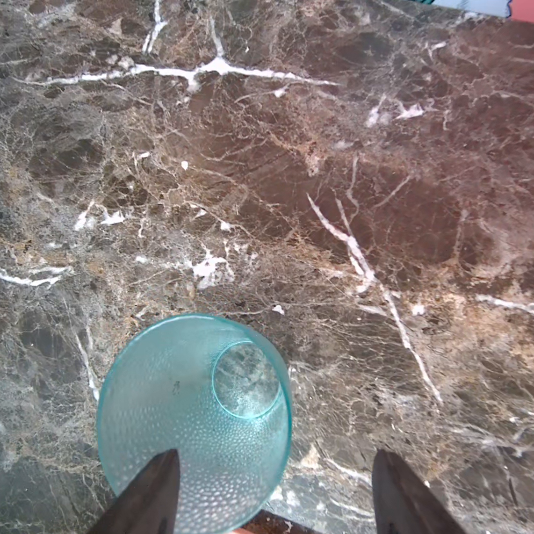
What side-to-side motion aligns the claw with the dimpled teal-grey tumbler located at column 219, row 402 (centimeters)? Maybe 3.8 centimeters left.
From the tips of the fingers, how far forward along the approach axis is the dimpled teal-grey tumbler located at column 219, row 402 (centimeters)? 11.3 centimeters or so.
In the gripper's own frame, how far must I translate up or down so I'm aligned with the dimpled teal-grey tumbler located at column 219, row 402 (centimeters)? You'd move 8.8 centimeters down.
